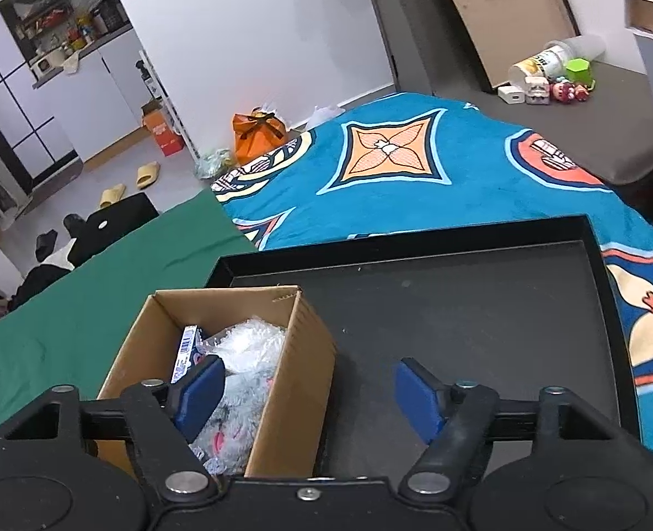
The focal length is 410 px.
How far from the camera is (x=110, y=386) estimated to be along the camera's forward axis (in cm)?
27.3

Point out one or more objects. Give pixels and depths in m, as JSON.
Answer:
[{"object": "bag", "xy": [251, 345], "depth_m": 0.297}, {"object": "blue patterned blanket", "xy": [408, 177], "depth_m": 0.504}, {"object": "tray", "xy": [463, 298], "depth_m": 0.347}]

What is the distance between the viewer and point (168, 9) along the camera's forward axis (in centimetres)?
113.9

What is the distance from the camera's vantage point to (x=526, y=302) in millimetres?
320

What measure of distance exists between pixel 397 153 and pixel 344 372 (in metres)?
0.328

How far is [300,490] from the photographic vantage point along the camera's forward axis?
0.183 ft

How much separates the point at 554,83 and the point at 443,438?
721 mm

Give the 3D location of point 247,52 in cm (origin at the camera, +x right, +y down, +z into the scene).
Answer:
(-28.1, -77.4, 133.2)

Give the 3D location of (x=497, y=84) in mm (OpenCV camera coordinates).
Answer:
(312, -326, 650)

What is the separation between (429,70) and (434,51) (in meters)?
0.038

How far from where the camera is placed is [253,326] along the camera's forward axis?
0.312 metres

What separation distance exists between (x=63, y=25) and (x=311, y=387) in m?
3.001

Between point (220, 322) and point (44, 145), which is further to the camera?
point (44, 145)

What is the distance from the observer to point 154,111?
1851mm

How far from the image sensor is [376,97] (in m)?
1.606

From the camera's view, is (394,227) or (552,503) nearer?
(552,503)

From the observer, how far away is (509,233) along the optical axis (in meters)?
0.353

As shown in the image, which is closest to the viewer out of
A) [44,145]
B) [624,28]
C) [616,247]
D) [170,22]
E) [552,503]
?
[552,503]
